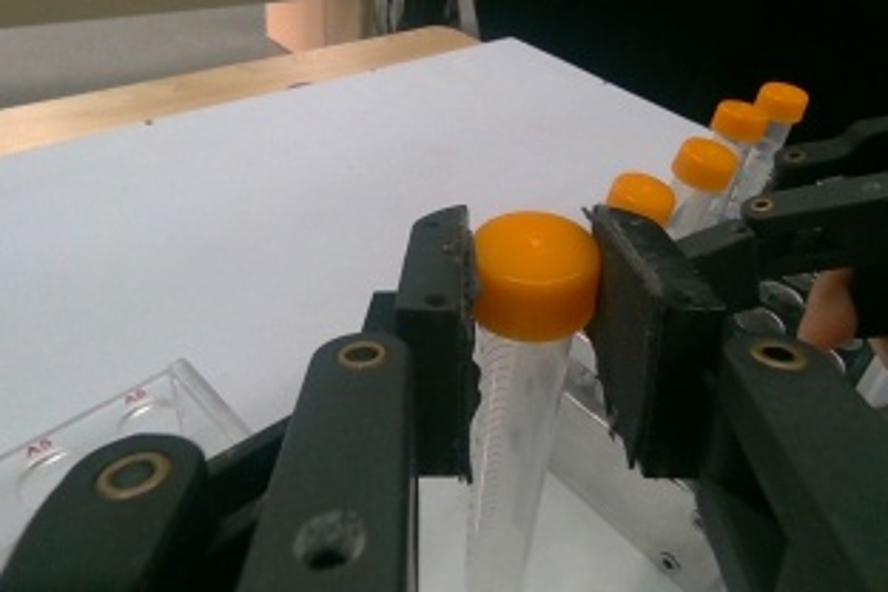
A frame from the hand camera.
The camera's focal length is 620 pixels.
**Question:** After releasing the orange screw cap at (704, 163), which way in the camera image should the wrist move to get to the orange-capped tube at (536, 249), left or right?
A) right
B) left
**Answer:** B

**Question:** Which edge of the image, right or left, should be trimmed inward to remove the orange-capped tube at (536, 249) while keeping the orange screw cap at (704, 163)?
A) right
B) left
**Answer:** B

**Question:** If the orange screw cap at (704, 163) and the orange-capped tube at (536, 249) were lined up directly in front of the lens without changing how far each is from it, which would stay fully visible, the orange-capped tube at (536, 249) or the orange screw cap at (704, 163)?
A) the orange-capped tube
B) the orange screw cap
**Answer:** A

